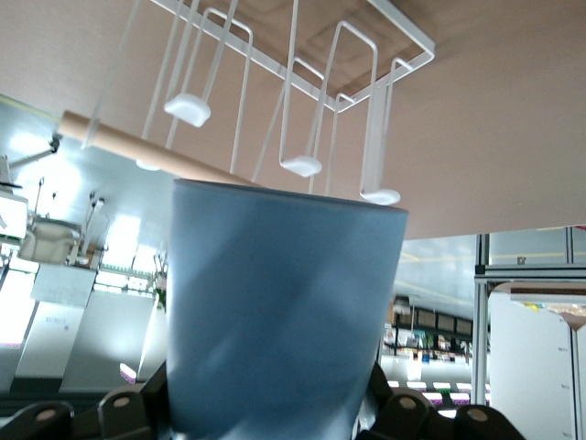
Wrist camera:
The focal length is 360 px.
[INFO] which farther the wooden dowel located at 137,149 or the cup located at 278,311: The wooden dowel
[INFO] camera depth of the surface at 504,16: 278 millimetres
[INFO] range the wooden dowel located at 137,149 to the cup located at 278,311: 165 millimetres
